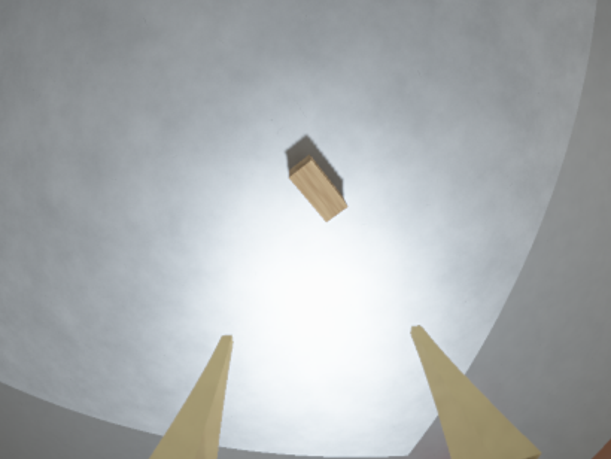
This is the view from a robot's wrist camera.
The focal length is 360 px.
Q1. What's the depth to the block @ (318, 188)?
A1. 0.340 m

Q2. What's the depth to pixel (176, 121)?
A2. 0.328 m

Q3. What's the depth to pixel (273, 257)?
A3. 0.395 m

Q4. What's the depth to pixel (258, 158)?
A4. 0.350 m

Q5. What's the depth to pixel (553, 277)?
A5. 1.608 m

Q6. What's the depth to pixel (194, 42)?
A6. 0.298 m

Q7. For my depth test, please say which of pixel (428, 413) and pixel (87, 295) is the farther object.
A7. pixel (428, 413)

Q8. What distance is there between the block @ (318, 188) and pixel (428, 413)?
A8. 0.450 m

